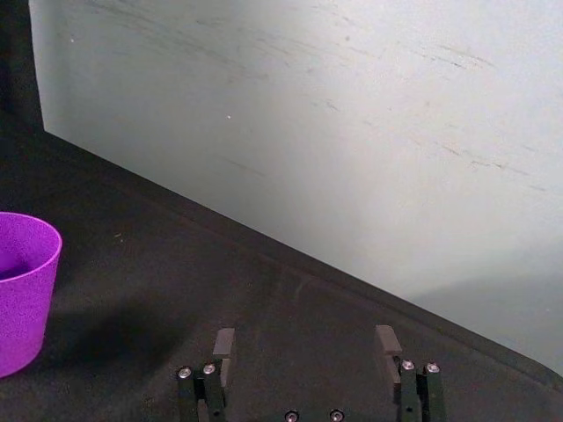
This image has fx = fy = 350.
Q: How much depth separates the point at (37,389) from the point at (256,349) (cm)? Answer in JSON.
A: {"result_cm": 7.4}
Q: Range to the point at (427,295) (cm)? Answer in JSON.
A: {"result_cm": 72.6}
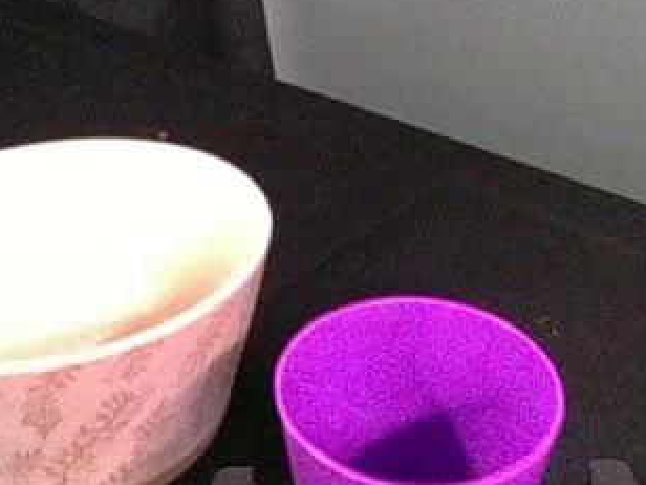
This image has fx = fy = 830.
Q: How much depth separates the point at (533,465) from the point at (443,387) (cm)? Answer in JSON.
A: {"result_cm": 5.3}
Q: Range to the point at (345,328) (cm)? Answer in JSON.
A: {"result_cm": 20.3}
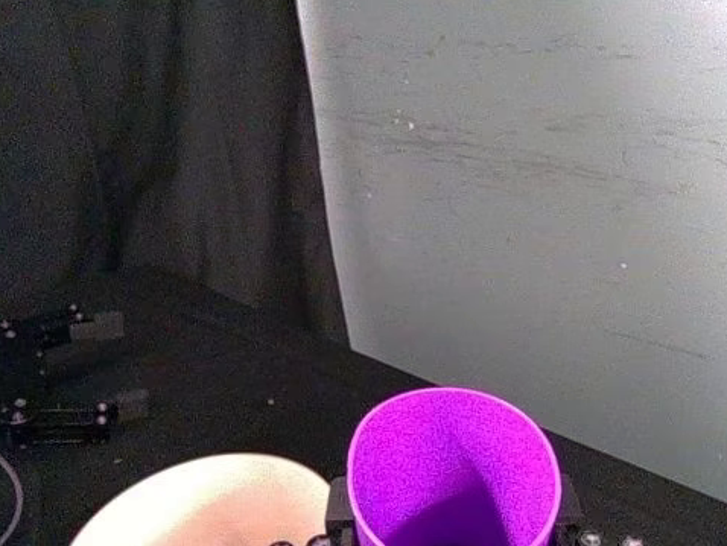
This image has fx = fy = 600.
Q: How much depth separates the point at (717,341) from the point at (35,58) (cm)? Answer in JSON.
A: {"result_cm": 11.6}
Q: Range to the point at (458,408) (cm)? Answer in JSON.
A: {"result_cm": 16.1}
